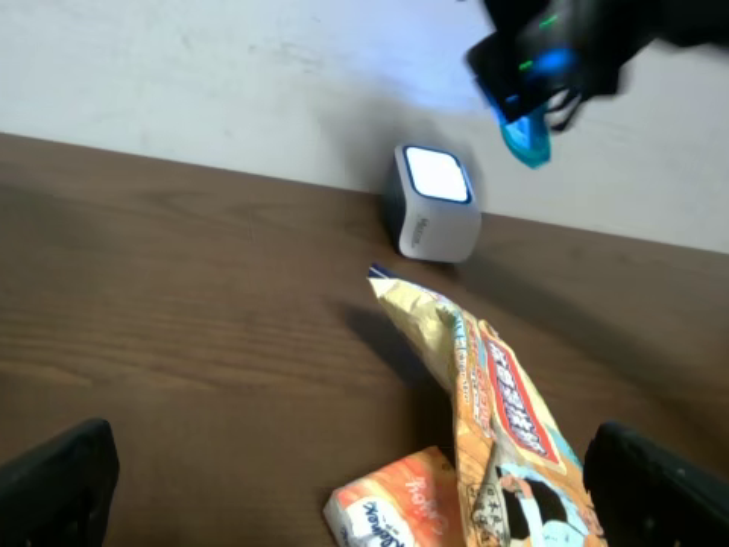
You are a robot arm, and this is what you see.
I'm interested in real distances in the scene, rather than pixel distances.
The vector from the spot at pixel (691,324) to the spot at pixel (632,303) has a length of 7.5 centimeters.
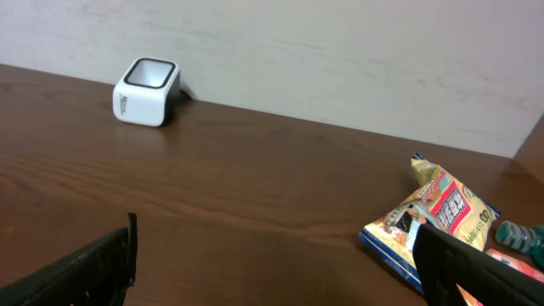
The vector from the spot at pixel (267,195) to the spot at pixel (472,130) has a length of 44.9 centimeters.
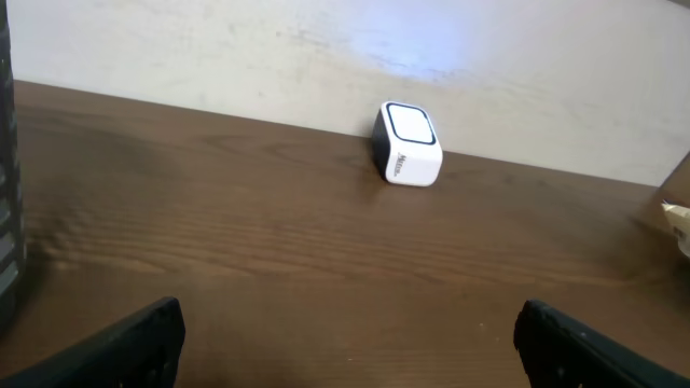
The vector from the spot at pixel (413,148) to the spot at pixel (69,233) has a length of 39.8 centimeters.
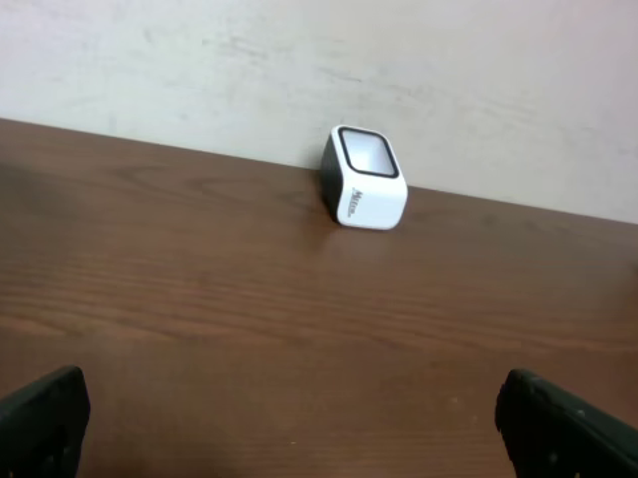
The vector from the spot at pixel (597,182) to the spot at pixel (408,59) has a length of 43.8 centimeters.
